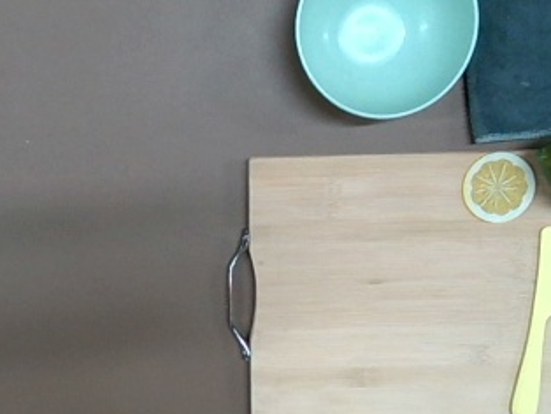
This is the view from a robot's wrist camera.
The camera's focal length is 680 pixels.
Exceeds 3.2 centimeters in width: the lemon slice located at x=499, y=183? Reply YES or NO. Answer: YES
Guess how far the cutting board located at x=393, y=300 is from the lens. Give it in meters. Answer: 0.581 meters
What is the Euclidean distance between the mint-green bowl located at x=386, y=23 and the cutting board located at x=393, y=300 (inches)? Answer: 9.0 inches
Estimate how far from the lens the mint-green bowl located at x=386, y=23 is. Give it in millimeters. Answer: 534 millimeters
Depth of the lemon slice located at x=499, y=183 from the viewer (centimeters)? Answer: 55.4 centimeters
